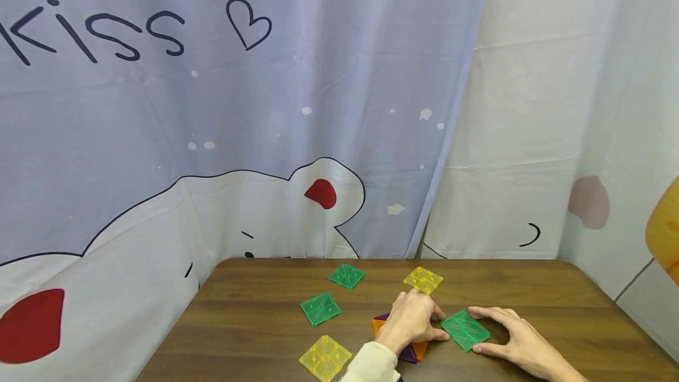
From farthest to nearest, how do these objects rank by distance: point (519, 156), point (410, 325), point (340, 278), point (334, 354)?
1. point (340, 278)
2. point (519, 156)
3. point (334, 354)
4. point (410, 325)

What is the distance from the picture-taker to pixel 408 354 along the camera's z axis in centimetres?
52.0

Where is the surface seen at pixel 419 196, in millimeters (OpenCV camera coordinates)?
(204, 15, 692)

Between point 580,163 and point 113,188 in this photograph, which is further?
point 580,163

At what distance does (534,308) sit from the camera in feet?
1.997

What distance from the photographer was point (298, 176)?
0.694 m

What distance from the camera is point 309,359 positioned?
528 mm

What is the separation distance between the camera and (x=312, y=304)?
0.645 metres

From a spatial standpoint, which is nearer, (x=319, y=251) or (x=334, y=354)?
(x=334, y=354)

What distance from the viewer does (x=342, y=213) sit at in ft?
2.393

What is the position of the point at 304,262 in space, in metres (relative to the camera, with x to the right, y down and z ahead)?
(-0.104, 0.237, 0.809)

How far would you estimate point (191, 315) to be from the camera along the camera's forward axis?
2.123 ft

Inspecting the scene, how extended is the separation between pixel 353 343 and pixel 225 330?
288 mm

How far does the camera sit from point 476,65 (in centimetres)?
56.3

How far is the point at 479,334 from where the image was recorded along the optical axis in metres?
0.561

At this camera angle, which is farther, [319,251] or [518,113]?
[319,251]

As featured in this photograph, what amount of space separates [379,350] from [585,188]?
0.663m

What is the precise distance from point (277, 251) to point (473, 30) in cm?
76.4

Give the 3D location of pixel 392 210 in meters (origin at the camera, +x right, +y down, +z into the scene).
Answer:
(0.139, 0.058, 0.710)

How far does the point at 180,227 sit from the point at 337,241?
1.335 ft

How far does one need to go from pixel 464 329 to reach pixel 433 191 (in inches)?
13.26

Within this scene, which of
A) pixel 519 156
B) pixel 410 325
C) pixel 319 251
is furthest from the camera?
pixel 319 251

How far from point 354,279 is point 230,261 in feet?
1.289
